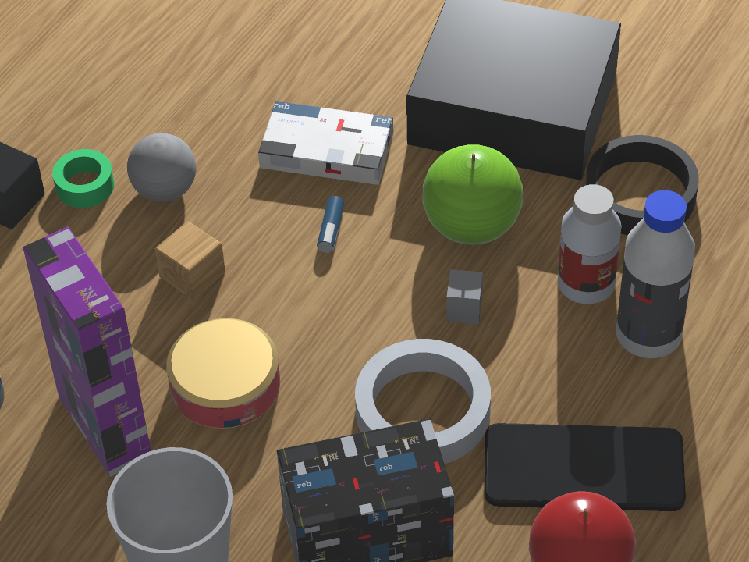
Input: Compared with the box at pixel (368, 497), is the battery at pixel (330, 224) closer to the camera? (Y/N)
Output: N
Input: Compared with the surface at (109, 499), is the surface at (738, 245) closer to the camera? (Y/N)
Output: N
Input: Compared with the surface at (335, 501), is the surface at (10, 177) closer to the camera? (Y/N)
Output: N
Input: Camera-to-bottle at pixel (589, 247) range? Measure in metres.
Output: 1.58 metres or so.
